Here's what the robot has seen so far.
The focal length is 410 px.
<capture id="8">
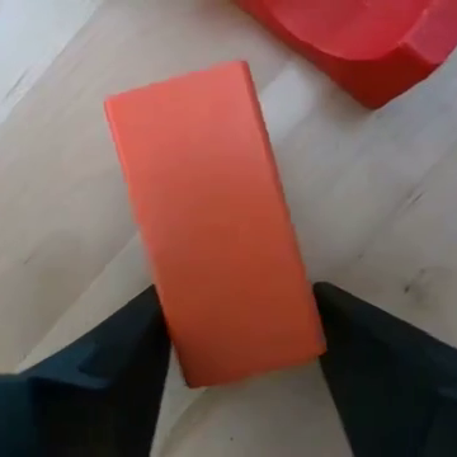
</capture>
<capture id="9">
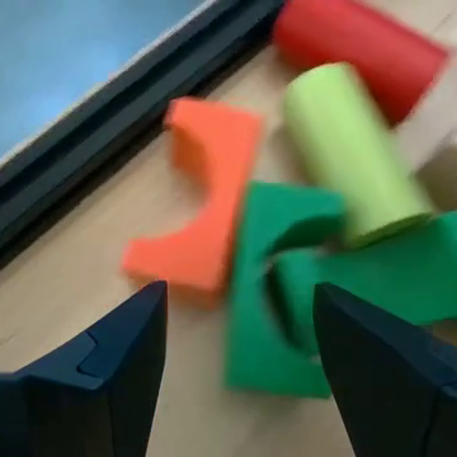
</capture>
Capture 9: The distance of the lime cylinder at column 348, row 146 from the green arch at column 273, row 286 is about 5 cm.
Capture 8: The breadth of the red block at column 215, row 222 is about 3 cm.
